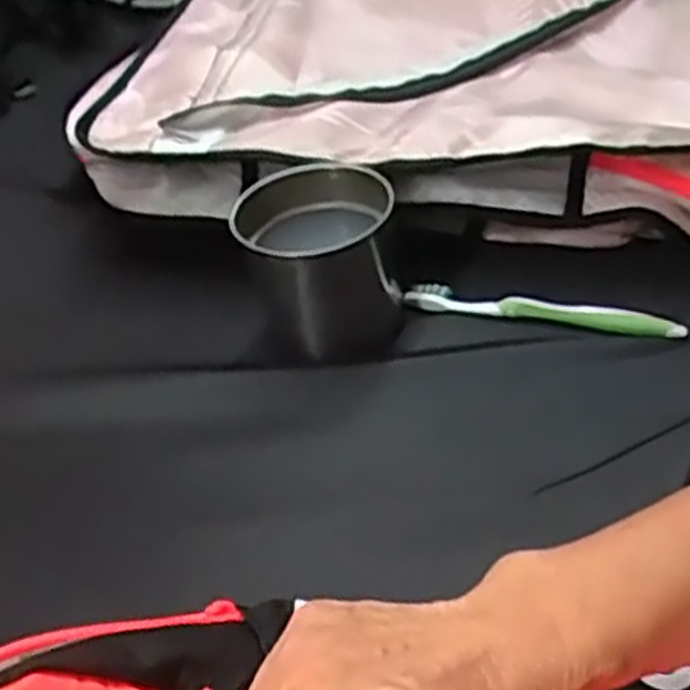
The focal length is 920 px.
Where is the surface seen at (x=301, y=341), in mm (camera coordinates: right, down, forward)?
(-28, -2, 604)

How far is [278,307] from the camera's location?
61.2cm

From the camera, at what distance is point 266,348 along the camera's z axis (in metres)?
0.622

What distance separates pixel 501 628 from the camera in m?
0.289

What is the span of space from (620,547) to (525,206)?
1.163 feet

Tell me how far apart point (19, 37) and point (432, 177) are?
25.51 inches

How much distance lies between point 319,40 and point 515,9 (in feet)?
0.599

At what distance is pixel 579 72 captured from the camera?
0.719m

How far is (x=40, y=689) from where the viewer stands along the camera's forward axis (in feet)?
0.930

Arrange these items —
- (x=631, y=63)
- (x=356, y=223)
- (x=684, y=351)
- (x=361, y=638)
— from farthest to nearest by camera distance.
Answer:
(x=631, y=63)
(x=356, y=223)
(x=684, y=351)
(x=361, y=638)

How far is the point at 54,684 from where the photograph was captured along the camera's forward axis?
11.30 inches

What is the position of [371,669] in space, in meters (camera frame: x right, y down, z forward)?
(0.008, 0.096, 0.268)

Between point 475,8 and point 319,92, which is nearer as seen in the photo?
point 319,92

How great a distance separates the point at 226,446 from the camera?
55.3cm

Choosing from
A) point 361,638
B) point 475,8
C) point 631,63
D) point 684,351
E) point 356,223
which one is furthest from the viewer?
point 475,8

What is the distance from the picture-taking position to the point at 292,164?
0.646m

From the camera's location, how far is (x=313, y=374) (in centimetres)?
58.6

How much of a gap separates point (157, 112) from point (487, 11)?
0.307m

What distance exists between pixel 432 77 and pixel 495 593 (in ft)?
1.771

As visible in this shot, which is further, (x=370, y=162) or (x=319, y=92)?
(x=319, y=92)

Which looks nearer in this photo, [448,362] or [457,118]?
[448,362]

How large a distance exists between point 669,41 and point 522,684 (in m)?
0.578

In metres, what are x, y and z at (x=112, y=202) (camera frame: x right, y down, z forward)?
(-0.178, -0.109, 0.726)
